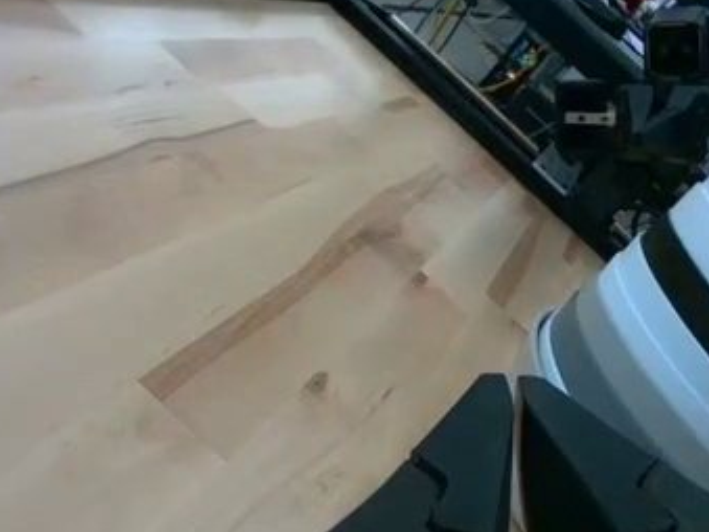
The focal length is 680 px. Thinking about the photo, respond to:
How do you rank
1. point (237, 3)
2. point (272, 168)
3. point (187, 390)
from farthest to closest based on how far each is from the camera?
point (237, 3)
point (272, 168)
point (187, 390)

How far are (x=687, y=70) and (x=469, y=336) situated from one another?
1.001ft

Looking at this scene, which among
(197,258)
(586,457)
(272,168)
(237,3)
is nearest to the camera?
(586,457)

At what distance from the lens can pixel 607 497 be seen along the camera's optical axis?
2.44 inches

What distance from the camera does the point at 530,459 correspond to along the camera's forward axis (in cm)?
8.5

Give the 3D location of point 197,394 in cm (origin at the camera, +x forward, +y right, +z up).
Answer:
(25.9, -5.7, -4.8)

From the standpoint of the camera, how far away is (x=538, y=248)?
574 millimetres

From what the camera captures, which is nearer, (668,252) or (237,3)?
(668,252)

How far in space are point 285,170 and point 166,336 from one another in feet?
0.52

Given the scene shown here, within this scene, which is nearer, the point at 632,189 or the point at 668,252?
the point at 668,252

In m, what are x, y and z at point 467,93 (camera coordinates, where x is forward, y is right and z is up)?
(0.778, 0.131, 0.199)

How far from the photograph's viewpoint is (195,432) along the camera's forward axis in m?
0.25

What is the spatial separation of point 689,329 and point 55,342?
0.23 metres

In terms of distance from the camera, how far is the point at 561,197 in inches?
28.29

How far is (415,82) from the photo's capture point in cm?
75.2

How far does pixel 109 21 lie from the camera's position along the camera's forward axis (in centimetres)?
40.2

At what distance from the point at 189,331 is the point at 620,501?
0.772 feet

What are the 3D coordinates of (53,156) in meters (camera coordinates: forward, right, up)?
(0.305, -0.124, 0.046)

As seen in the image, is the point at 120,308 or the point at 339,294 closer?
the point at 120,308

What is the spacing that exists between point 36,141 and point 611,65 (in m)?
0.97

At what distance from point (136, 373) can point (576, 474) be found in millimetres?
210

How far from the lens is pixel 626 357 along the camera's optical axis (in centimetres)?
27.2

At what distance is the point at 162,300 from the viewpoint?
28.2 cm
